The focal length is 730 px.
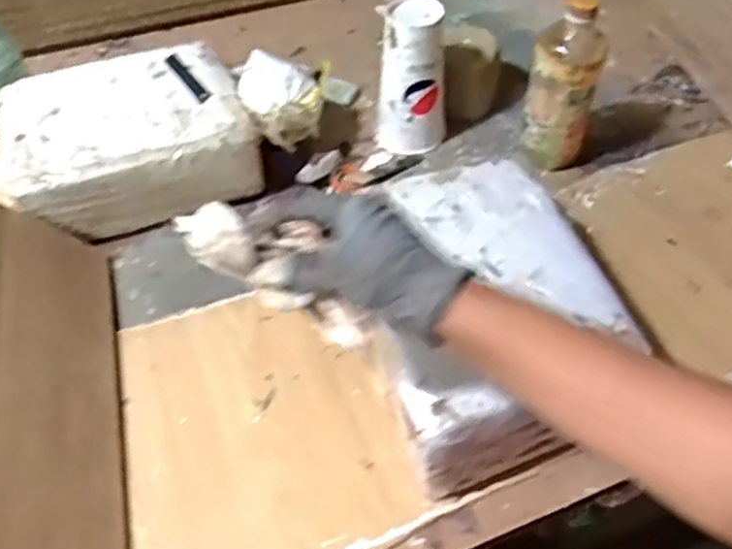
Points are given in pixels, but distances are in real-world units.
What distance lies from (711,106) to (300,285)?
27.92 inches

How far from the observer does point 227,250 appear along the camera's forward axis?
460mm

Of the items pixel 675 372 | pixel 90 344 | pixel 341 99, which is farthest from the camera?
pixel 341 99

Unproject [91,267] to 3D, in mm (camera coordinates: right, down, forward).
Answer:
(-293, -8, 775)

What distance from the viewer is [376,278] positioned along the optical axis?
1.384 ft

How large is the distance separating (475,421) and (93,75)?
0.617m

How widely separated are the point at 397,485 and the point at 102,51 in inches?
31.31

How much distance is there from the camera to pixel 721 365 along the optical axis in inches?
28.11

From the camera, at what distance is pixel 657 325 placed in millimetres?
740

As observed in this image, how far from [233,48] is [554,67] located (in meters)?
0.519

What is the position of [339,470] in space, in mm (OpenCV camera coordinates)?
(-22, 164, 612)

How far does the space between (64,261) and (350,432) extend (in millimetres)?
348

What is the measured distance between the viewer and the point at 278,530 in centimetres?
58.3

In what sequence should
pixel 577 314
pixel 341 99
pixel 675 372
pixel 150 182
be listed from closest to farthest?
pixel 675 372
pixel 577 314
pixel 150 182
pixel 341 99

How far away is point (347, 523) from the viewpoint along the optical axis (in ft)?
1.903

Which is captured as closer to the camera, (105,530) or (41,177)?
(105,530)

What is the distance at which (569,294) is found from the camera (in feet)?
1.965

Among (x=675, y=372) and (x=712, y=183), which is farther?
(x=712, y=183)

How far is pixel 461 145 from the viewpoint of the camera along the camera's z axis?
93.6cm

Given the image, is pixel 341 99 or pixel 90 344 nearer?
pixel 90 344

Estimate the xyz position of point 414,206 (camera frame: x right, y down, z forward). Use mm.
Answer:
(46, -64, 689)

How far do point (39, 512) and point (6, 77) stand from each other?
58.0 cm

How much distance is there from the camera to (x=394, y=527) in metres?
0.578
